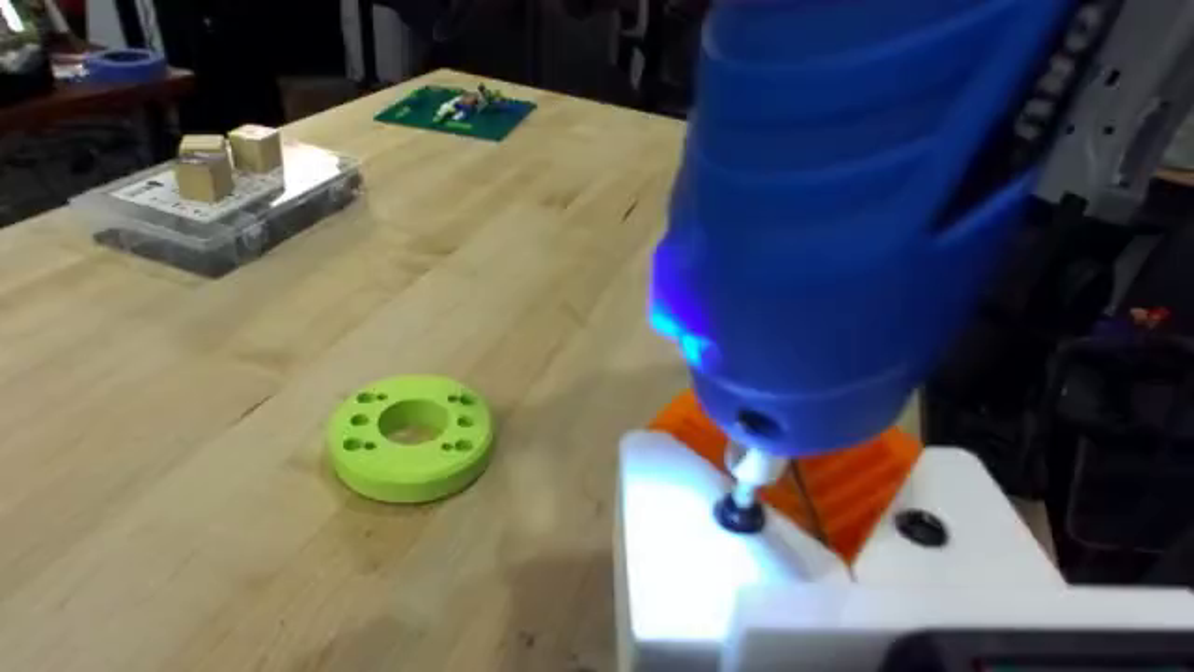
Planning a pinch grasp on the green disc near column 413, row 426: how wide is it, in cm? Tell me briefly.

8.6 cm, roughly.

